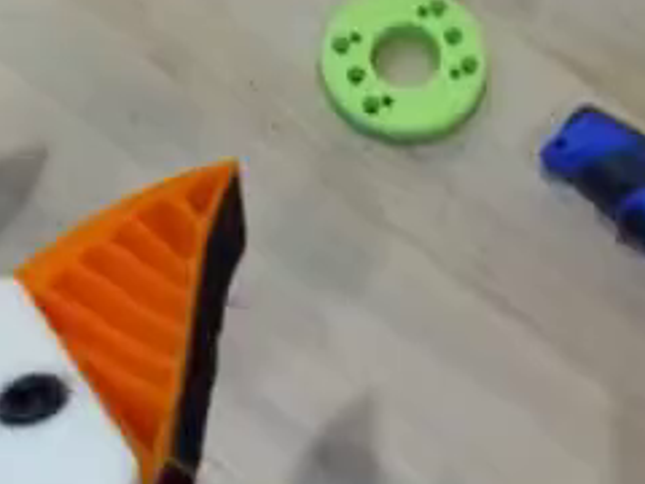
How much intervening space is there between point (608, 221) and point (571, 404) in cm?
9.9

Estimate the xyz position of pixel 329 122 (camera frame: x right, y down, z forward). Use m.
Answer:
(0.004, -0.065, 0.532)

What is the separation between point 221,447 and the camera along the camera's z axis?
49.4 centimetres

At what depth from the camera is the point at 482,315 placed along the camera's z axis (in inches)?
19.93

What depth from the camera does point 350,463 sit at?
1.611 feet

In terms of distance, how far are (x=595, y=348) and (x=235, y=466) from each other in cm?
18.6

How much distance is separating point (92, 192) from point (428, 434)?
8.23 inches

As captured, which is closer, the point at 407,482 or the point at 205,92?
the point at 407,482

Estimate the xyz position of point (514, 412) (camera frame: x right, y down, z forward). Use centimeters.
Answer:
(9.6, 8.5, 49.4)

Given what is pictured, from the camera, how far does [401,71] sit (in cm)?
53.6

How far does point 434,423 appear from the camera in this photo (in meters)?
0.495

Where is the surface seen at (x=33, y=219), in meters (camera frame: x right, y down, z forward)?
(-0.142, -0.013, 0.523)

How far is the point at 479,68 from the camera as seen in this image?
51.7 cm

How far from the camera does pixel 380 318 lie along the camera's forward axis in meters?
0.507

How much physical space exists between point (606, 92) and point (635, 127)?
2.6 cm

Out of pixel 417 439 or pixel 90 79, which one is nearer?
pixel 417 439

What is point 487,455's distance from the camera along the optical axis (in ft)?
1.607

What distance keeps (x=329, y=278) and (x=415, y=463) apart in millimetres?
101

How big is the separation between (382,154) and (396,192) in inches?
0.87

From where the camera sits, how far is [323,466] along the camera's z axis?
0.491 m
